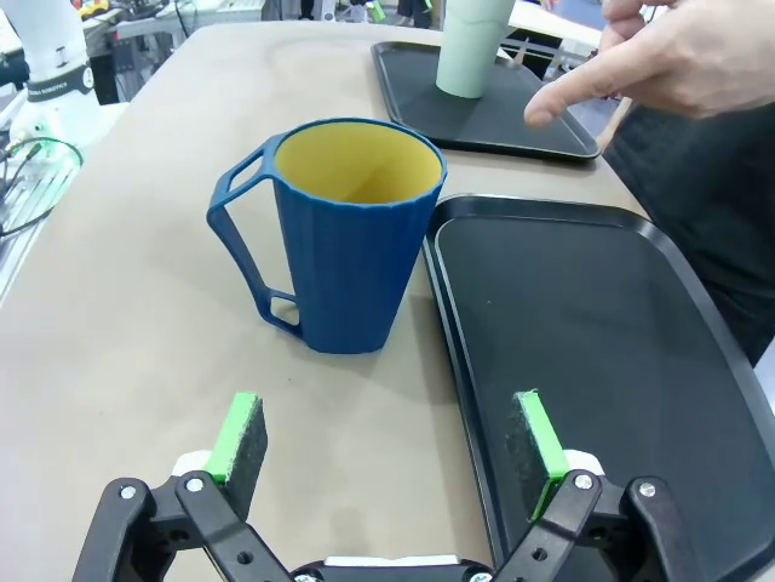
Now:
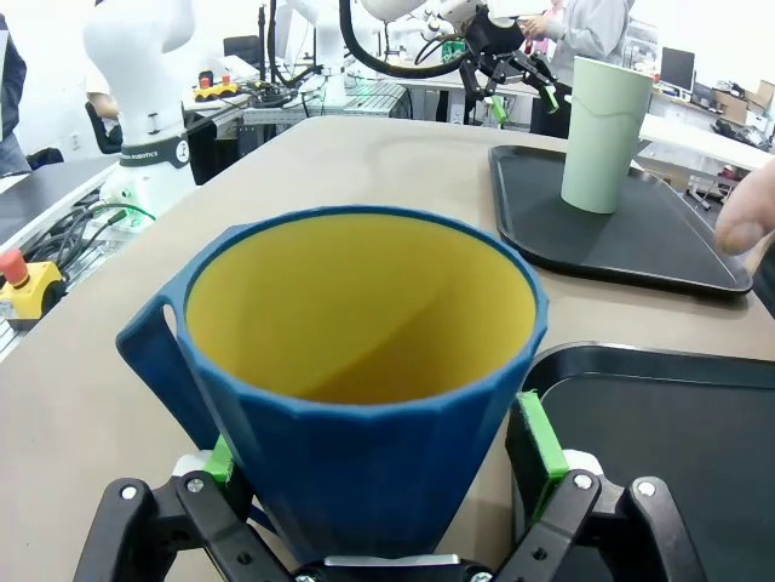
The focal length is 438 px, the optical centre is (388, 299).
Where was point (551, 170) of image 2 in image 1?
[426, 62]
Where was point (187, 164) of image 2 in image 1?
[92, 88]
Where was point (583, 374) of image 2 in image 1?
[464, 215]
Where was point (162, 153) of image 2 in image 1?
[71, 83]
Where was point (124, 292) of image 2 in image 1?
[97, 207]
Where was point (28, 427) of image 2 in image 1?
[61, 331]
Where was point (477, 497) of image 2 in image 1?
[409, 295]
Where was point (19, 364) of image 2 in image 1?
[26, 288]
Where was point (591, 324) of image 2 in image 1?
[468, 183]
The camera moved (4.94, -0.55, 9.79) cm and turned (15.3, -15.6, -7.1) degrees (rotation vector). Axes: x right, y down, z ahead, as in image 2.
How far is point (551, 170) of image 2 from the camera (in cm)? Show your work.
Match in image 1: (426, 62)
Lens distortion: too large to triangulate
Depth by eye ≈ 55.2 cm
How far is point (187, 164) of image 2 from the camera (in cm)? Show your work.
Match in image 1: (92, 88)
Lens distortion: too large to triangulate
Depth by eye ≈ 67.1 cm
